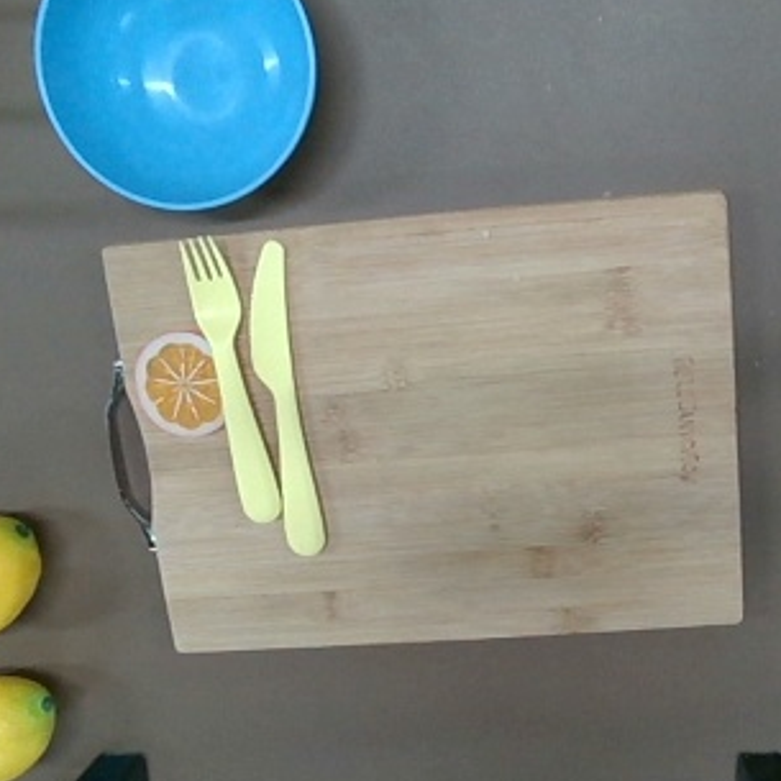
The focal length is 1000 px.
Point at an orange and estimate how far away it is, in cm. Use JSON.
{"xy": [177, 390], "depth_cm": 54.2}
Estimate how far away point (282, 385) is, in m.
0.536
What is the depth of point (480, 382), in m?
0.531
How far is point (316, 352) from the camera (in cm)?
53.3
